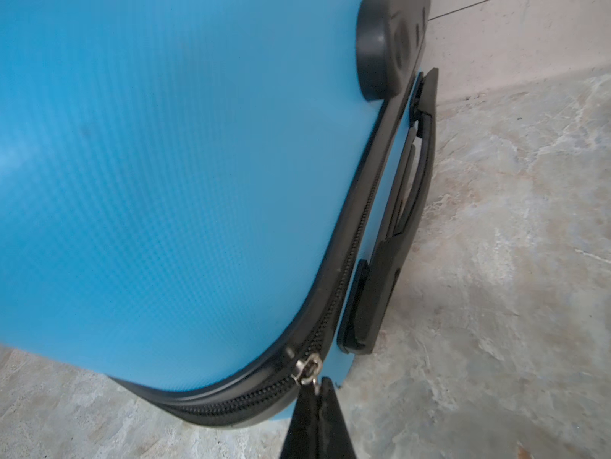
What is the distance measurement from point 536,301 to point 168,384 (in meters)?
0.21

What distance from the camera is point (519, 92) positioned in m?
0.28

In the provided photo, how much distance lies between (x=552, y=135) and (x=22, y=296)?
341 millimetres

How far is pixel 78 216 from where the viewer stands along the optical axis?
48 mm

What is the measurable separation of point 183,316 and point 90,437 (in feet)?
0.93

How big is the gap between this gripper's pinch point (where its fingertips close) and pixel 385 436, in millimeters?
99

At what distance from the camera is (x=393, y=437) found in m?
0.15

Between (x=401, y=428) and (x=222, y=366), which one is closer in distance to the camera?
(x=222, y=366)

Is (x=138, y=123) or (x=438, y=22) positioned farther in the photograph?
(x=438, y=22)

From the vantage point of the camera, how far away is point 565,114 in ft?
0.78

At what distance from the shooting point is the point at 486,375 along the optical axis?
0.15 m

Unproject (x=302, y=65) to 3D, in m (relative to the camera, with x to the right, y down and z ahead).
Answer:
(-0.001, -0.040, 0.071)

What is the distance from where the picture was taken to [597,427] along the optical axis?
12.2 cm

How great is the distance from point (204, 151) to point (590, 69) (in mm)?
391

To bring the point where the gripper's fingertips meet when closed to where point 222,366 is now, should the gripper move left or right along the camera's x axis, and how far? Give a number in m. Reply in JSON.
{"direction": "left", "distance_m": 0.028}

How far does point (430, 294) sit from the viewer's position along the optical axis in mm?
189

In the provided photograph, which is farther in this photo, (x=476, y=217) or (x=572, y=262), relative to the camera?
(x=476, y=217)

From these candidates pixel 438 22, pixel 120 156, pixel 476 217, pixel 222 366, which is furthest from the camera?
pixel 438 22

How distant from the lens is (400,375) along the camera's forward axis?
0.17 metres

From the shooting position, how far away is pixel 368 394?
0.546ft

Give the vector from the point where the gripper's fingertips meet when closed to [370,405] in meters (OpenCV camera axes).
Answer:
(0.042, 0.052, 0.071)

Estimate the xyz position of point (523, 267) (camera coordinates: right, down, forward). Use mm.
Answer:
(154, 26, 176)

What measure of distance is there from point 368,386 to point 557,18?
363 mm

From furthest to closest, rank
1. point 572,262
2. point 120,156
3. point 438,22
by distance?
1. point 438,22
2. point 572,262
3. point 120,156

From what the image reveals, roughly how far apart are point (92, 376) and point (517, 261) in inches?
16.15

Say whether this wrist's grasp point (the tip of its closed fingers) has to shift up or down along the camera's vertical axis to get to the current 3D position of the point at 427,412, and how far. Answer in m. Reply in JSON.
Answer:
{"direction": "down", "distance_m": 0.049}

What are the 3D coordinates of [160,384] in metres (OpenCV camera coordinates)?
(-0.047, 0.047, 0.082)
